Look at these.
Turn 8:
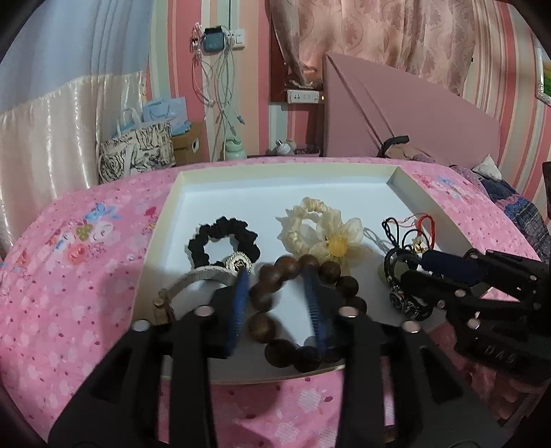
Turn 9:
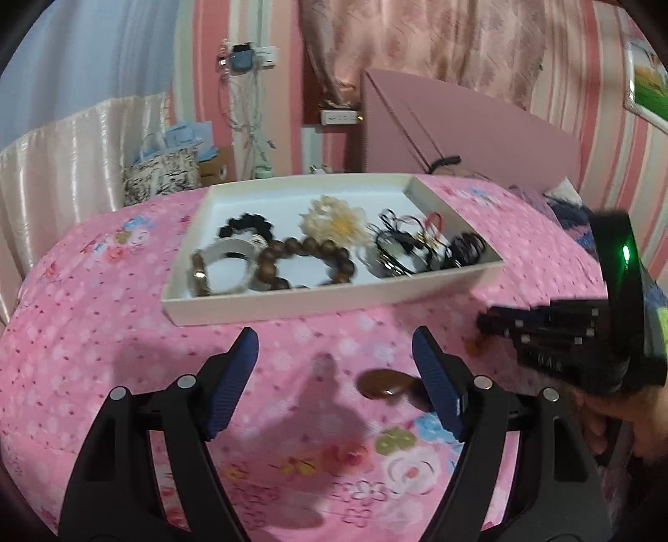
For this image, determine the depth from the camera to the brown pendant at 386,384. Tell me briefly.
15.8 cm.
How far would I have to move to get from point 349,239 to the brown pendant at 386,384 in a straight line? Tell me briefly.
Around 16.5 cm, point to point.
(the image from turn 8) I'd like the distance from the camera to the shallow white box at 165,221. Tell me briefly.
Its depth is about 19.7 cm.
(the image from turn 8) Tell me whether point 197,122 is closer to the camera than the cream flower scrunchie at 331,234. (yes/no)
no
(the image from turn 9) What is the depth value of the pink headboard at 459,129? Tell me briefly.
96.7 cm from the camera.
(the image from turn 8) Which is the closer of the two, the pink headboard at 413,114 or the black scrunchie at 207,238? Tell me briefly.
The black scrunchie is closest.
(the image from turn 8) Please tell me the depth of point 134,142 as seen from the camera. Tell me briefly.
Approximately 46.6 cm.
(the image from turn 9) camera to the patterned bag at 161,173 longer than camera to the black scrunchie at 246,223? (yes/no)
yes
